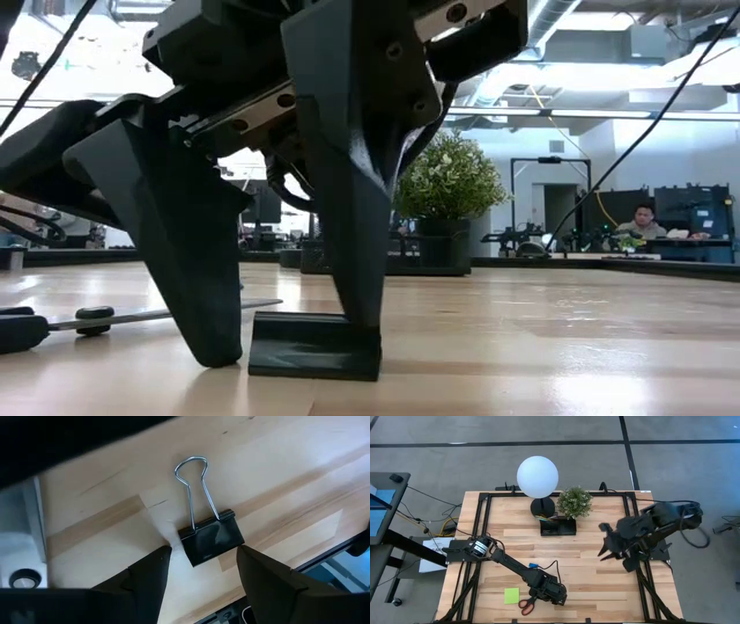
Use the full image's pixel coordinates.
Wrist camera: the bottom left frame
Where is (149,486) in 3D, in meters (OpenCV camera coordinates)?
(-0.013, -0.013, 0.068)

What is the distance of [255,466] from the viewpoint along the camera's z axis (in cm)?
7.6

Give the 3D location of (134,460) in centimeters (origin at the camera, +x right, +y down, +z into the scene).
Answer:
(-1.7, -2.0, 6.1)

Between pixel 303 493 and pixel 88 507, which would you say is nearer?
pixel 88 507

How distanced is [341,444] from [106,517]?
0.338 feet

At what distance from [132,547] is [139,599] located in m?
0.026

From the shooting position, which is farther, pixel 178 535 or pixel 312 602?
pixel 178 535

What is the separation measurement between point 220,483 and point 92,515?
50 mm

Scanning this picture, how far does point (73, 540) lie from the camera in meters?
0.071

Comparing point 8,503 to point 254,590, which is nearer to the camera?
point 8,503

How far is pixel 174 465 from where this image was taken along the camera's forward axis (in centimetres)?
6.6

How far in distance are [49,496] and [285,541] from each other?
114 millimetres

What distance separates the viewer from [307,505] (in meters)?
0.095

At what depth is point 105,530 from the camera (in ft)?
0.238

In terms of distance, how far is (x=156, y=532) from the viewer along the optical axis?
0.080m

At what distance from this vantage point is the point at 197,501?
7.7cm

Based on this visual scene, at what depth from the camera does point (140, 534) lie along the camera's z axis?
7.9 cm

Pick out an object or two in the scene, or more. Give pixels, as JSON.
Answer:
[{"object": "black binder clip", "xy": [211, 538]}]
